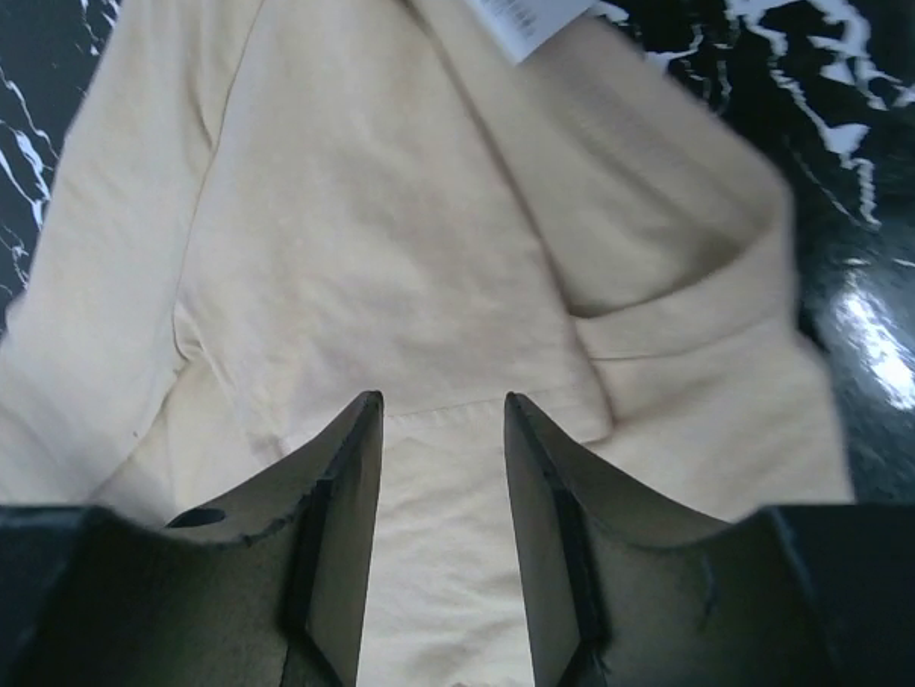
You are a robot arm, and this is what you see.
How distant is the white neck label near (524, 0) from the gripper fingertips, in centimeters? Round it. 11 centimetres
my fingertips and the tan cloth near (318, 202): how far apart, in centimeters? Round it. 11 centimetres
